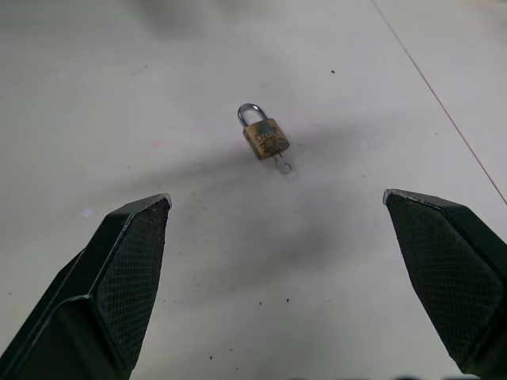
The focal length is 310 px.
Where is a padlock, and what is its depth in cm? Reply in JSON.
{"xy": [264, 136], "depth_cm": 20.1}
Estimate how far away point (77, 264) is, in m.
0.062
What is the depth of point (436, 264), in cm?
7.6
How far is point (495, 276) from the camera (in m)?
0.059
